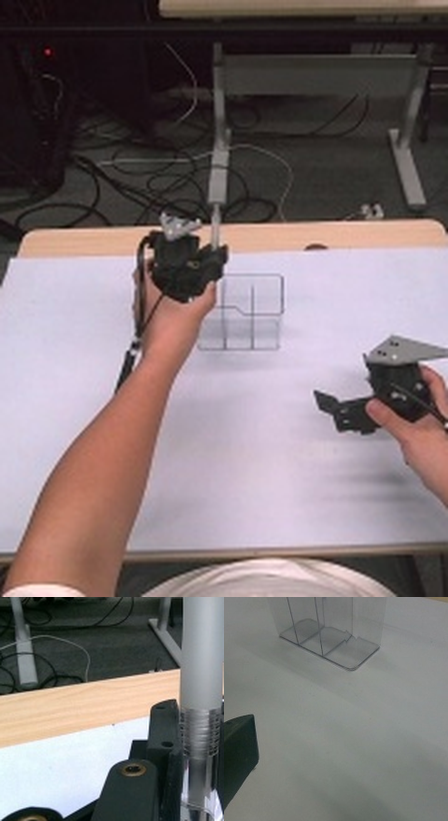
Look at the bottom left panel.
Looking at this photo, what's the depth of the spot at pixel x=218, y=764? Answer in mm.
91 mm.
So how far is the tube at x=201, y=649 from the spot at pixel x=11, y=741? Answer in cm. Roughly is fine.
27 cm.
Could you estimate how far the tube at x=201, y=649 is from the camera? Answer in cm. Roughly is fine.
9 cm.
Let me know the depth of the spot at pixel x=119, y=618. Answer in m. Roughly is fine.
1.81 m.
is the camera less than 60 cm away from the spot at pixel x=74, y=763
Yes.
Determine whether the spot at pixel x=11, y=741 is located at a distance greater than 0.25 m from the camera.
Yes.
